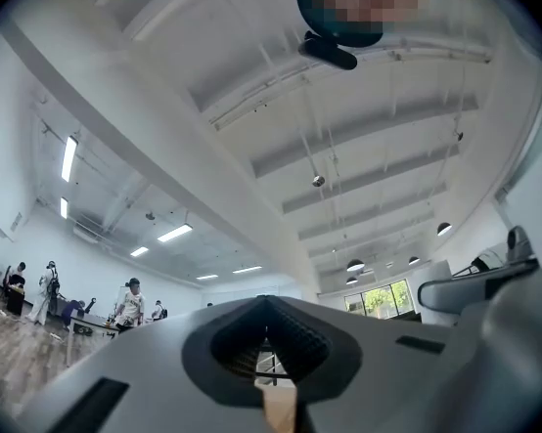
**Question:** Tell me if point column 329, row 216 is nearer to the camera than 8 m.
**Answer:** Yes

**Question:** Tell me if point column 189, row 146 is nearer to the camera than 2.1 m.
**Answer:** Yes

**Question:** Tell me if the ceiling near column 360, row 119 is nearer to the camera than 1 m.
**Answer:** No

